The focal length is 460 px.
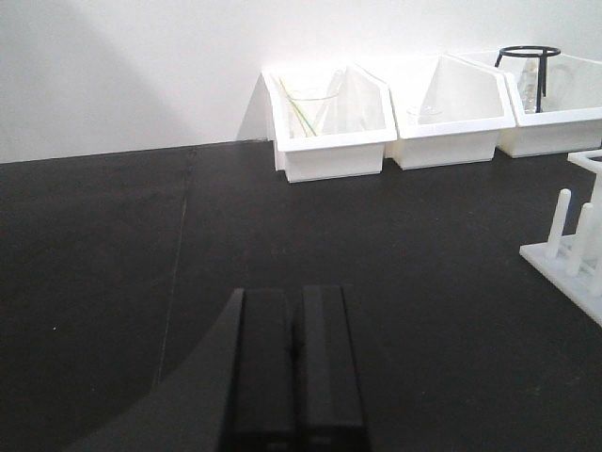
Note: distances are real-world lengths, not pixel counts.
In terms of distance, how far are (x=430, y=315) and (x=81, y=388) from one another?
26.6cm

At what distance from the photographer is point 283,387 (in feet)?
0.265

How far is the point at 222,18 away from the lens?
715 millimetres

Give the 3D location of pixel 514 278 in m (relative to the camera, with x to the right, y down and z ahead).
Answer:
(0.195, 0.064, 0.410)

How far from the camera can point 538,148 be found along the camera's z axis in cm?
64.9

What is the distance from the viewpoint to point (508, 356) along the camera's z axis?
330mm

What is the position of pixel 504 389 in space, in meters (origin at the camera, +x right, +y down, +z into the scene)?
(0.139, 0.120, 0.305)

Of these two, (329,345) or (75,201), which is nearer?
(329,345)

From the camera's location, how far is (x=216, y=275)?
442mm

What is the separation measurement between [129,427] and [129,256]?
17.43 inches

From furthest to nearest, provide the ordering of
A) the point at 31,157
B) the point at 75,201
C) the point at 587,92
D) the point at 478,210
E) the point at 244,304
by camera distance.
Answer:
1. the point at 31,157
2. the point at 587,92
3. the point at 75,201
4. the point at 478,210
5. the point at 244,304

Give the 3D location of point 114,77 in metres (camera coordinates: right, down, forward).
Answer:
(-0.279, -0.201, 0.731)

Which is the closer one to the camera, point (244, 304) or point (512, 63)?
point (244, 304)

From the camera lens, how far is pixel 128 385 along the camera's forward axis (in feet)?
1.077

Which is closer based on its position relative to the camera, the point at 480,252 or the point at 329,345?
the point at 329,345

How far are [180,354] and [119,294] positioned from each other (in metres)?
0.107

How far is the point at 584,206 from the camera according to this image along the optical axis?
372mm

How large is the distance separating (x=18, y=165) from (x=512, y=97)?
2.458ft

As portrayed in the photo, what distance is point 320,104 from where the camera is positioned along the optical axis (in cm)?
78.3

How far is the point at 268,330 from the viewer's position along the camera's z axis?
0.314ft

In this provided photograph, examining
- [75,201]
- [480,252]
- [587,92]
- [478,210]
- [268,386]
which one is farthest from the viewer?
[587,92]

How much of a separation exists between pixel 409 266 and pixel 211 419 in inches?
15.36

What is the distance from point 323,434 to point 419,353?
29.1cm
